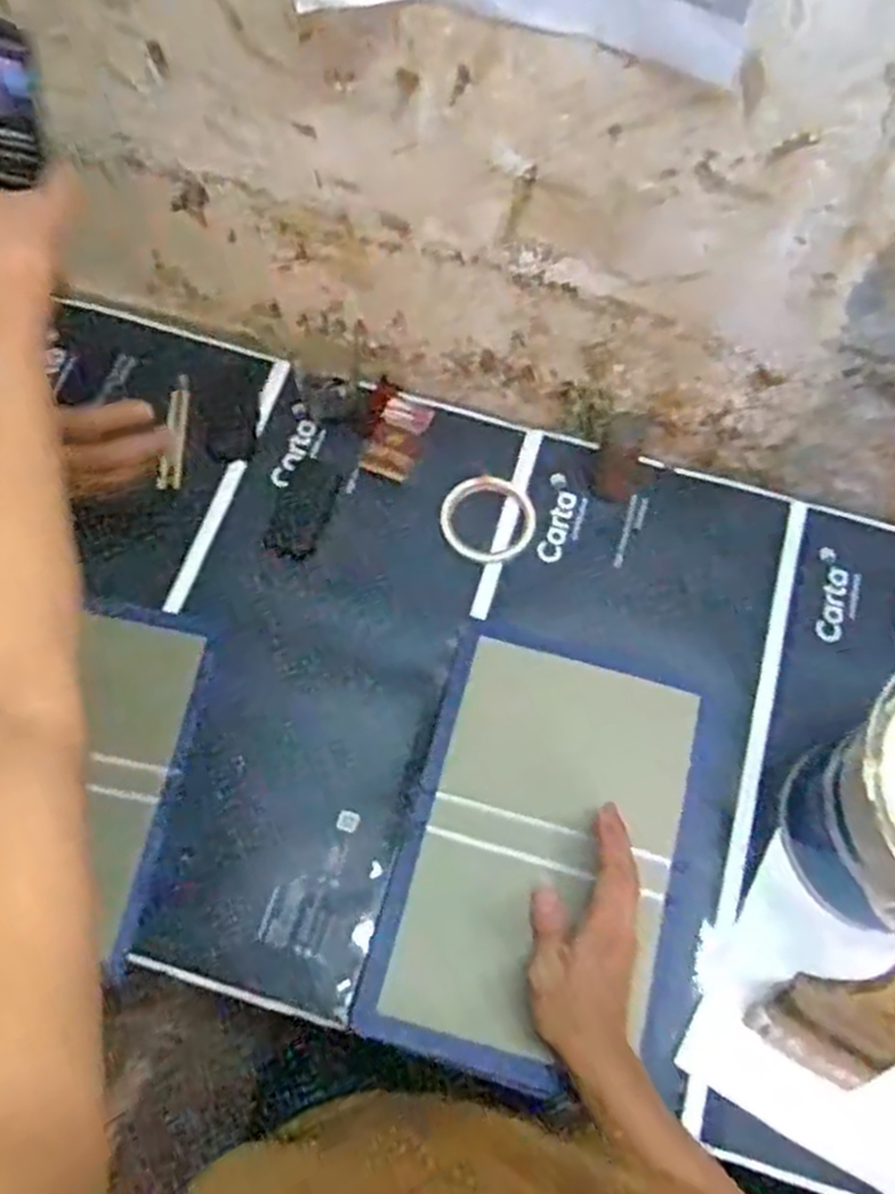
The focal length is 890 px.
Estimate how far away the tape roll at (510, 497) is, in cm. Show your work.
Edges: (437, 520), (537, 520)
Physical size ≈ 10.2 cm
Size in the image = 537 - 437 = 100 px
Depth = focal length * physical size / size in the image = 890 * 10.2 / 100 = 90.8 cm
